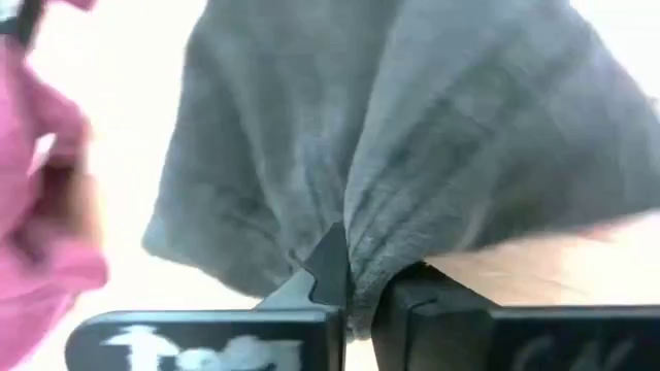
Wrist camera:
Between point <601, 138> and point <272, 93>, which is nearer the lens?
point <601, 138>
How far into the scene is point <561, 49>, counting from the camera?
10.8cm
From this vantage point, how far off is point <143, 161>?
22.4cm
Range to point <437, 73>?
12.0cm
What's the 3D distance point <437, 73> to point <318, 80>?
5.5cm
